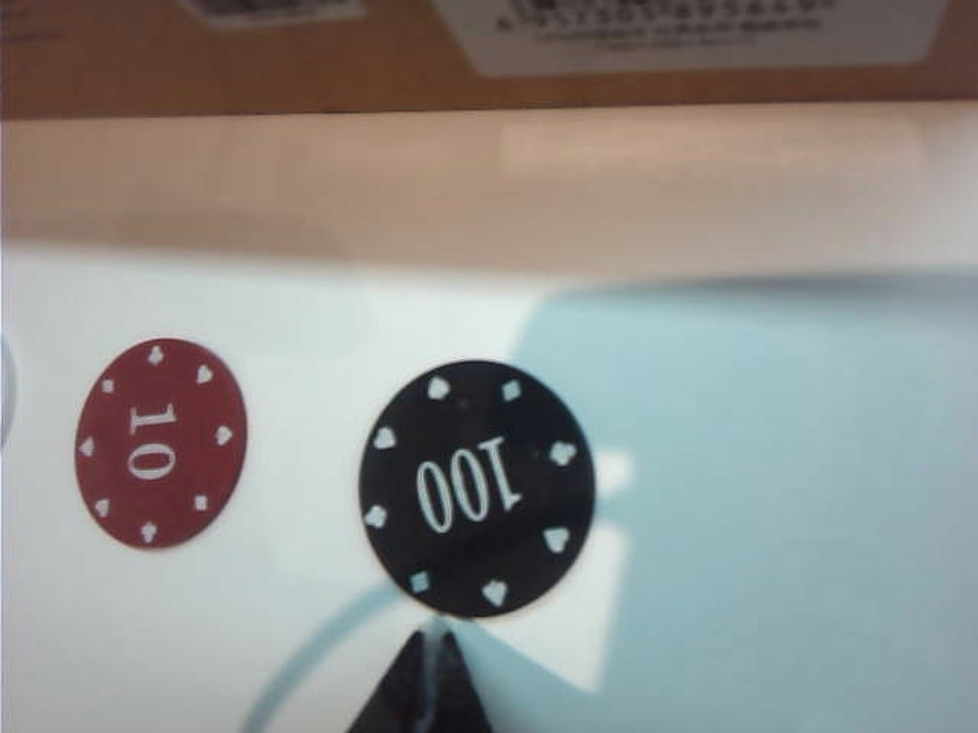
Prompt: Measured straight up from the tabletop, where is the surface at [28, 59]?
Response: About 0.9 inches

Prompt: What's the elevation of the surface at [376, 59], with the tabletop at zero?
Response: About 0.6 inches

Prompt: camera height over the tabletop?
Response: About 4.1 inches

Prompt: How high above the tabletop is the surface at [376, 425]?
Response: About 0.0 inches

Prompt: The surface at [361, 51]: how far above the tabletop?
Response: About 0.7 inches

